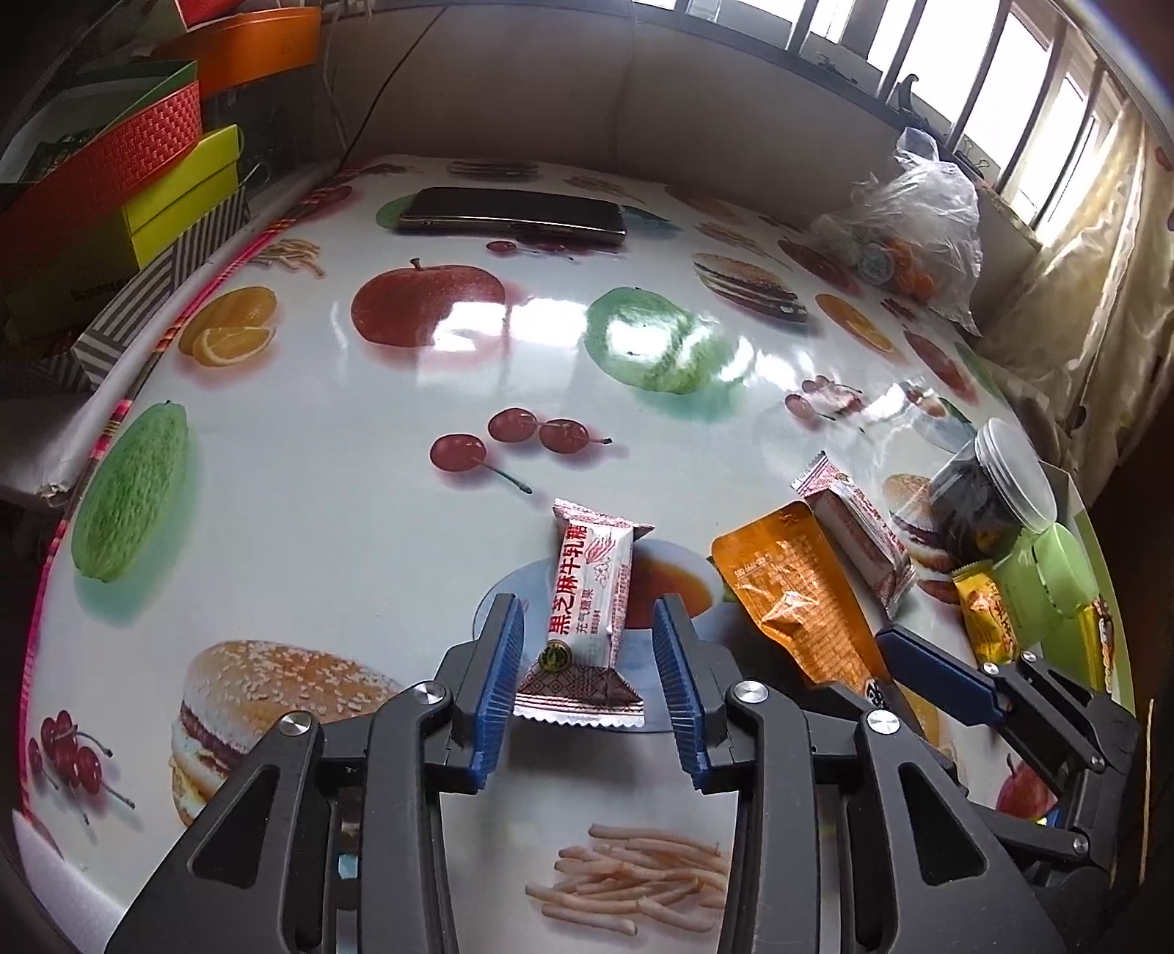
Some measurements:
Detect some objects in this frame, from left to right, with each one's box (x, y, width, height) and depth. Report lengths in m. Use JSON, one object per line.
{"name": "black smartphone", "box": [397, 187, 229, 59], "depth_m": 0.275}
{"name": "red white candy packet", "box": [514, 499, 138, 228], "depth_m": 0.112}
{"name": "orange snack pouch", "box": [712, 502, 177, 195], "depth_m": 0.146}
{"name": "red white candy packet", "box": [792, 451, 122, 168], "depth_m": 0.163}

